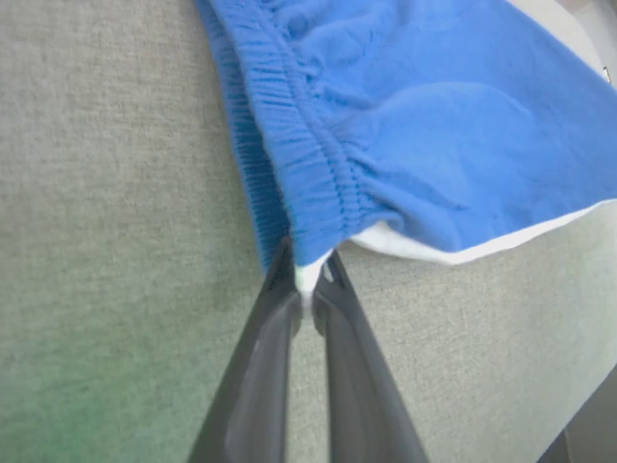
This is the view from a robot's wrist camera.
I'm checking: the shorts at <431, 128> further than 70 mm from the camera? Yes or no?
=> Yes
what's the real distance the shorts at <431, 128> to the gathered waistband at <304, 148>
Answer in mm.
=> Straight line: 86 mm.
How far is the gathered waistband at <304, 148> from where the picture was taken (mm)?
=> 106 mm.
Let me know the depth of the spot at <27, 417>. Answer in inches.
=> The depth is 3.2 in.
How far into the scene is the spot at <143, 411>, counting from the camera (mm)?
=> 96 mm, roughly.
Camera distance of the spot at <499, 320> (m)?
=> Maybe 0.198 m.
